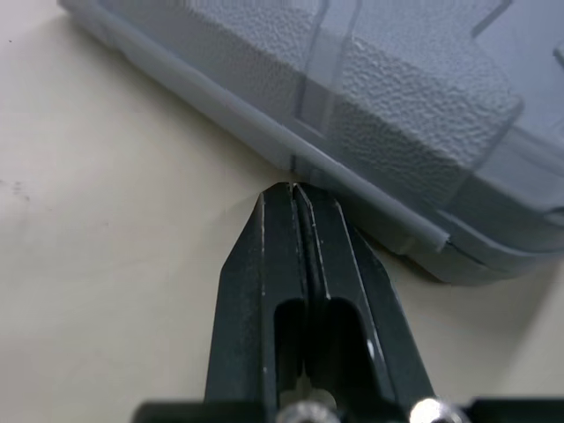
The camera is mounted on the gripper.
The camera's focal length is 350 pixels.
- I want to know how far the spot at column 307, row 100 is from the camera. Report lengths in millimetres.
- 70 mm
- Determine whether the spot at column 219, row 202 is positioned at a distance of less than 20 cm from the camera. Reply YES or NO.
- YES
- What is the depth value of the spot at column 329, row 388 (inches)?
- 2.4 in
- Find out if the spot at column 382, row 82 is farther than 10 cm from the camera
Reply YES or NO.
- NO
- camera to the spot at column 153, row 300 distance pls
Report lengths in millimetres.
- 90 mm
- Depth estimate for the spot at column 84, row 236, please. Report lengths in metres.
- 0.100 m
